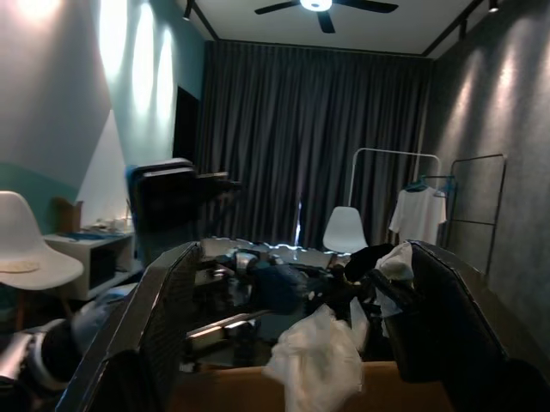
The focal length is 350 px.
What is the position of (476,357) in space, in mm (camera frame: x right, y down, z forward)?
(40, 31, 69)

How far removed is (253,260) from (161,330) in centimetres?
17.7

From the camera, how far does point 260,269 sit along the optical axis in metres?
0.233

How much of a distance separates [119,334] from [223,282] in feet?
0.541

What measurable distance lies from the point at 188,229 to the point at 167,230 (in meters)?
0.015

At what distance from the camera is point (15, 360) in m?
0.302

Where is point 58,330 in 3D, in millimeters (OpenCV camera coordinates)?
(-198, 117, 314)

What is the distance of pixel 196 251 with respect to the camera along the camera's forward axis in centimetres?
10.1

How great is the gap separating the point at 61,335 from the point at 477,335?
347mm

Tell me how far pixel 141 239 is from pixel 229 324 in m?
0.087

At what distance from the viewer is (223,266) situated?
240 millimetres

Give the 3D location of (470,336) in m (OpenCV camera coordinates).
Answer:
(0.040, 0.028, 0.071)

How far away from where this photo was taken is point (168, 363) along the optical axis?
2.97 inches

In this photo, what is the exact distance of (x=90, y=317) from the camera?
30.0 centimetres

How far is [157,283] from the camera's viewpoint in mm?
78

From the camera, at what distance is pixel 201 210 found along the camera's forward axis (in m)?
0.255

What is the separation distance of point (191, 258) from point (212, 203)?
0.600 feet

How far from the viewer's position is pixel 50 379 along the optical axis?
0.302 meters
